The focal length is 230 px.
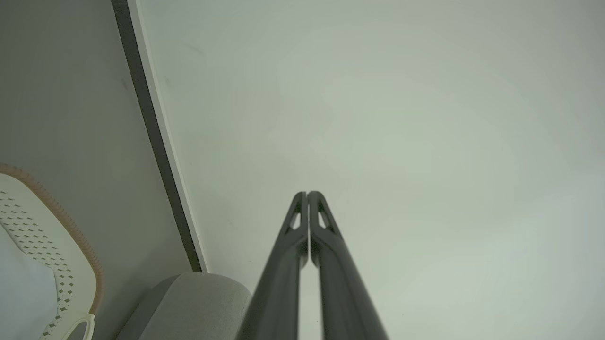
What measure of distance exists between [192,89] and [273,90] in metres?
0.223

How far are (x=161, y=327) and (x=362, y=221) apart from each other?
2.144ft

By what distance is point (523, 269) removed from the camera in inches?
34.03

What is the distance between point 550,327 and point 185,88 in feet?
6.127

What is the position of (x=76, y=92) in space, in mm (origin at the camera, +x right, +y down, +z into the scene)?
(-478, -188, 461)

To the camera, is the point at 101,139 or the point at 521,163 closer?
the point at 101,139

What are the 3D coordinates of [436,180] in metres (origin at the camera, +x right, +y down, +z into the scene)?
(0.419, -0.002, 0.711)

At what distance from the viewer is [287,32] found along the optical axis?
545 millimetres

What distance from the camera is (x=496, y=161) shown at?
0.663m

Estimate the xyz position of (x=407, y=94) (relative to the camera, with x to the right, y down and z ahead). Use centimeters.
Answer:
(27.6, -23.0, 60.0)

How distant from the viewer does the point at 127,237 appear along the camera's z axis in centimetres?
62.1

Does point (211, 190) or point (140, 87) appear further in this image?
point (211, 190)

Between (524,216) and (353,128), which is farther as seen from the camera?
(524,216)

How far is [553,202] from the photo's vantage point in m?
0.709

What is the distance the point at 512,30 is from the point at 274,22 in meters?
0.565

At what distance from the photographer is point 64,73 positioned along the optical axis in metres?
0.433

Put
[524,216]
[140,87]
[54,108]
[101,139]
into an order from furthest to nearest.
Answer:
[524,216] → [140,87] → [101,139] → [54,108]

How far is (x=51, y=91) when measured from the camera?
410mm

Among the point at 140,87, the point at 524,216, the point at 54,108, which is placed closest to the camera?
the point at 54,108

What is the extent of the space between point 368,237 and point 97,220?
2.615ft

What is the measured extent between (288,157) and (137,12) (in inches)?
20.38

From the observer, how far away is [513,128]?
616mm

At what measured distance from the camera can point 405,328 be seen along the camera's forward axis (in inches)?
43.31
